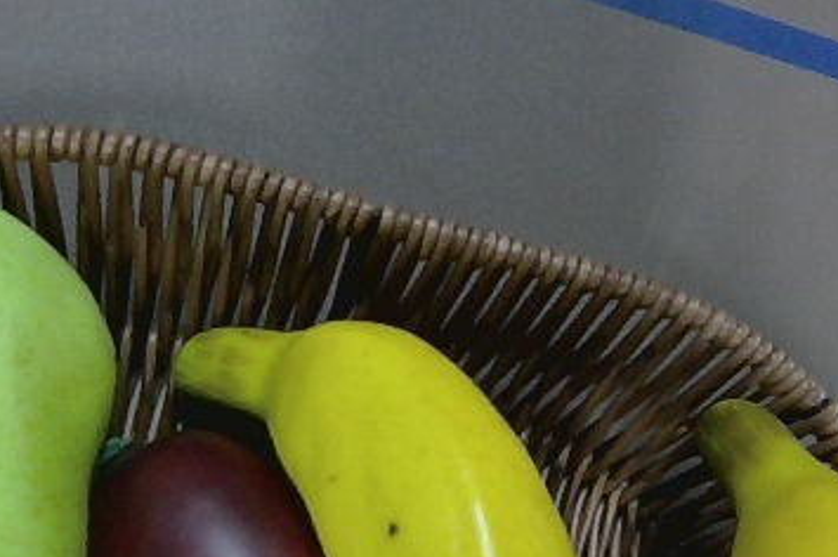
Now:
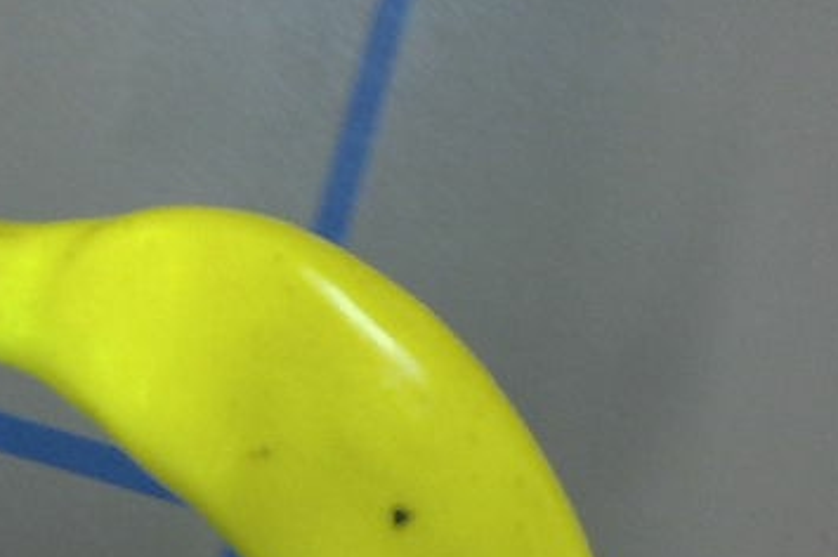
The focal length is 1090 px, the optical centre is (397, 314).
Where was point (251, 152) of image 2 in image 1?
out of view
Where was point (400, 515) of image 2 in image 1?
moved
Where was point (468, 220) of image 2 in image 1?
out of view
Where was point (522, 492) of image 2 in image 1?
moved
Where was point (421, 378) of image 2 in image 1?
moved
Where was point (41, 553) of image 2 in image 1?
out of view
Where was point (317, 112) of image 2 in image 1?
out of view
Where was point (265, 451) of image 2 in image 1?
moved
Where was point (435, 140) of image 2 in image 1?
out of view
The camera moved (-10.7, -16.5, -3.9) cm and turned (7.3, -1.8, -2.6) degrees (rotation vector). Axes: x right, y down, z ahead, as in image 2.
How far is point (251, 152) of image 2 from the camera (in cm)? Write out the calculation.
Same point in image 1: out of view, so can't triangulate
Estimated depth ≈ 31.9 cm
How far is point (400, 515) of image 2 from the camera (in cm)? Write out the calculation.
Same point in image 1: it moved, so can't triangulate
Estimated depth ≈ 12.2 cm
